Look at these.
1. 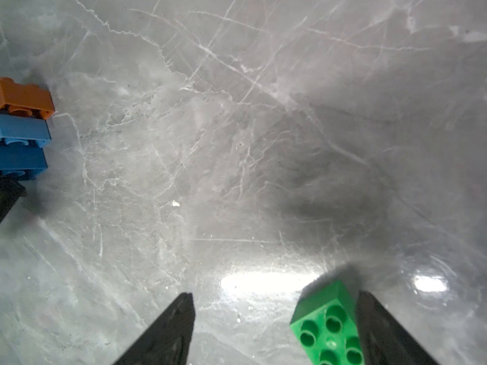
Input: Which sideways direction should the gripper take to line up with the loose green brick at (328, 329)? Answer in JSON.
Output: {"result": "right"}
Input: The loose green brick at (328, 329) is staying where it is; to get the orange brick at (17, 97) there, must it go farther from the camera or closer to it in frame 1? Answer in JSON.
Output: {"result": "closer"}
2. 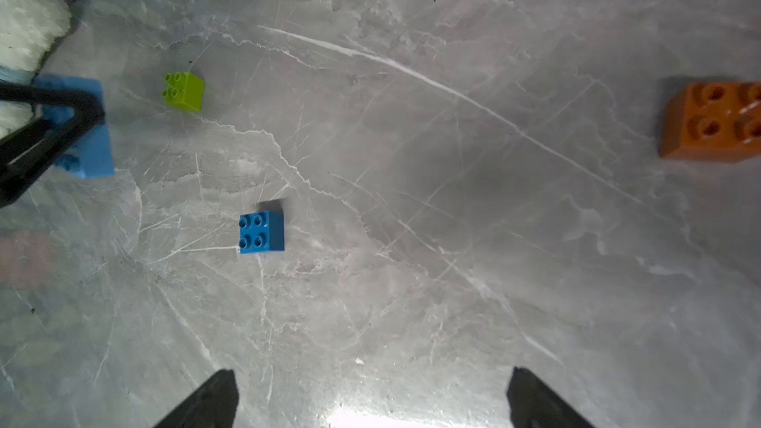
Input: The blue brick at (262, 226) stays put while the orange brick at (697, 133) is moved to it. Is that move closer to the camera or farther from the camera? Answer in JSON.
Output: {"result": "farther"}
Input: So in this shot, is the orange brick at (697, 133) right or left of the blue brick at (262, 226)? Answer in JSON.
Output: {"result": "right"}
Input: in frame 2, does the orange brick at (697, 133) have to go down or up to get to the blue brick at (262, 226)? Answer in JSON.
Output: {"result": "down"}
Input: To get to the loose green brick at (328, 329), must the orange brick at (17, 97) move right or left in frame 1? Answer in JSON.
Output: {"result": "right"}
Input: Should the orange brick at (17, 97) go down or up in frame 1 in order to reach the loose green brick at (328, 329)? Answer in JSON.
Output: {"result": "down"}
